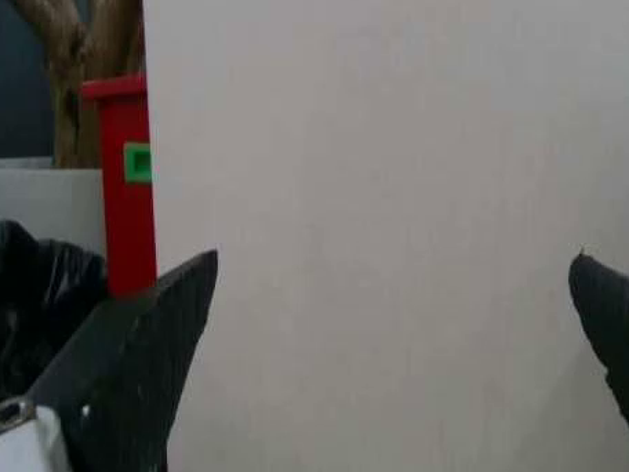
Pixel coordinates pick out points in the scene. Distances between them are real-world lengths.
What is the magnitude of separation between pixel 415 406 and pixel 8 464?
0.393 m

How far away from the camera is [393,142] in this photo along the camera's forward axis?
0.402 meters

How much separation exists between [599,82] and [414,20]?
161 mm

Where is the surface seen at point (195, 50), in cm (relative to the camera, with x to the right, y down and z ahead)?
(-11.0, -13.0, 43.7)

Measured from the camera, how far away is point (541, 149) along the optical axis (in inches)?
14.64

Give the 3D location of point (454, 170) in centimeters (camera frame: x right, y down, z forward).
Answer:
(12.6, -4.4, 39.1)

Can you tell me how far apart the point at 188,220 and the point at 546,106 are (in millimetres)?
344

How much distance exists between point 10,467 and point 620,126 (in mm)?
428

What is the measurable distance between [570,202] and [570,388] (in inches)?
5.05

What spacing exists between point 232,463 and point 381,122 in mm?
307

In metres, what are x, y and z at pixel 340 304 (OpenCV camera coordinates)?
(0.026, 0.050, 0.429)

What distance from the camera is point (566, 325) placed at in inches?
14.92

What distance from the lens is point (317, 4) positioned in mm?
406

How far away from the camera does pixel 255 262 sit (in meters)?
0.446

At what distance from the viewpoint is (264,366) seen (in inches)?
17.92

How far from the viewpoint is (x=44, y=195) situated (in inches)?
28.19

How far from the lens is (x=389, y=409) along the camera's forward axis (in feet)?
1.399

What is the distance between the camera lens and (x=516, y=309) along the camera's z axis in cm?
38.8

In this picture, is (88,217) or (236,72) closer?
(236,72)

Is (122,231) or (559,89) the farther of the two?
(122,231)

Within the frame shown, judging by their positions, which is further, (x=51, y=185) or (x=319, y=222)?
(x=51, y=185)
